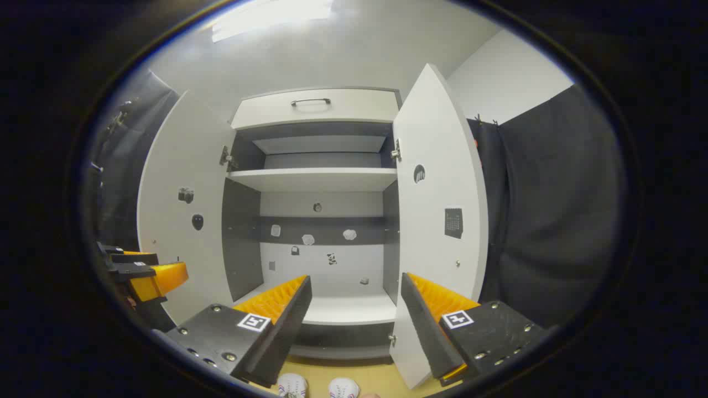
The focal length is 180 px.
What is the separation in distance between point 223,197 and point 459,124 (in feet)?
1.702

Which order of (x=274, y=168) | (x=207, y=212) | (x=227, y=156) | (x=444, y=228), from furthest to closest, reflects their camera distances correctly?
(x=274, y=168), (x=227, y=156), (x=207, y=212), (x=444, y=228)

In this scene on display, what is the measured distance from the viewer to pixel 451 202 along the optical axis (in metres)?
0.189

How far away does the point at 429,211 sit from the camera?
0.248 meters

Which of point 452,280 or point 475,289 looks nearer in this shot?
point 475,289

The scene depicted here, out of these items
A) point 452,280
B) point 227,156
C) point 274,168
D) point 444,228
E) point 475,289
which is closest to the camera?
point 475,289

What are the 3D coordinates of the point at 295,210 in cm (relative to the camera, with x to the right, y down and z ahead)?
(-23.0, 3.1, 65.9)

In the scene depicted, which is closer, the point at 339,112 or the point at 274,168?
the point at 339,112

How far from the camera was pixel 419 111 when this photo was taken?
24.8cm

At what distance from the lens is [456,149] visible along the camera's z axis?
172 millimetres

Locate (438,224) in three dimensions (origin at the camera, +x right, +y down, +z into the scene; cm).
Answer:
(11.3, 3.3, 22.2)

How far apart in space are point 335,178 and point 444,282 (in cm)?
36.1

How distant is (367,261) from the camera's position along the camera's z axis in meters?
0.646

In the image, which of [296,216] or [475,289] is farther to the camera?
[296,216]

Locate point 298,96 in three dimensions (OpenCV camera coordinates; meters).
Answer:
(-0.157, -0.340, 0.397)

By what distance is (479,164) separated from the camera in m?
0.146

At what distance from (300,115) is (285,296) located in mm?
441

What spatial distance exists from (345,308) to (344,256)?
0.229 m

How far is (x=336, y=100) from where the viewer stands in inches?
15.56

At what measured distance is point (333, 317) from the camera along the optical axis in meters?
0.400

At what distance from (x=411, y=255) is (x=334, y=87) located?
529 mm

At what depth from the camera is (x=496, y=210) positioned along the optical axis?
2.195 ft

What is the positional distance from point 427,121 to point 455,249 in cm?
20.7
